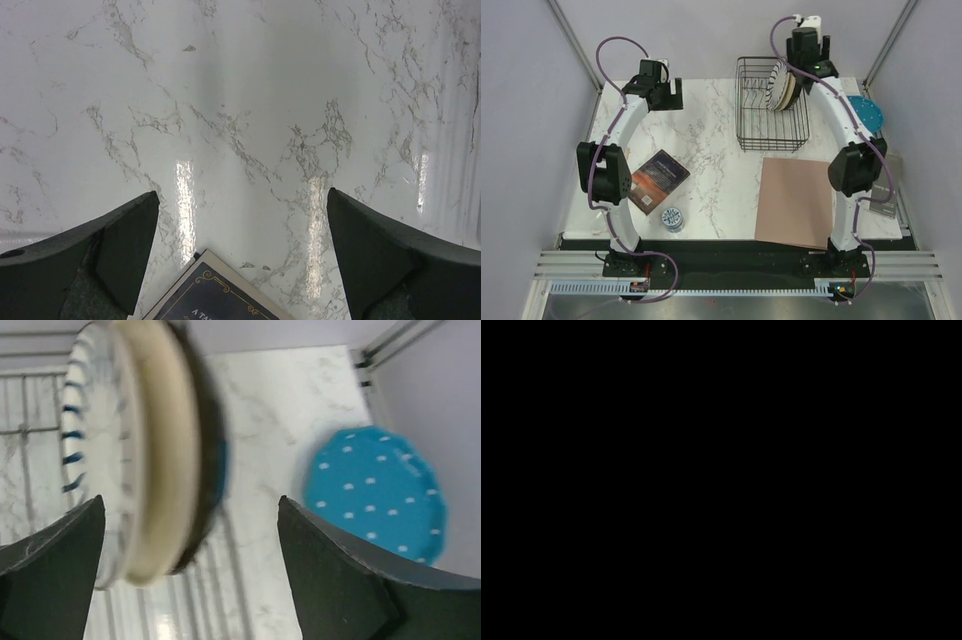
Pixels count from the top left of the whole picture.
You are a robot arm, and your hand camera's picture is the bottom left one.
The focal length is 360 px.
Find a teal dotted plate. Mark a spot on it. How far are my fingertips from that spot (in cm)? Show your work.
Where the fingertips would meet: at (191, 507), depth ≈ 14.9 cm
Teal dotted plate: at (377, 494), depth ≈ 44.8 cm
Forward = object depth − fingertip depth = 44.8 − 14.9 = 29.9 cm
Right of the fingertips ≈ 22.9 cm
Down from the fingertips ≈ 2.6 cm
Total distance = √(forward² + right² + down²) = √(29.9² + 22.9² + 2.6²) = 37.8 cm
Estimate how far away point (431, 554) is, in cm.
43.3
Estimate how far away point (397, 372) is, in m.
0.517
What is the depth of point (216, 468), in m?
0.210
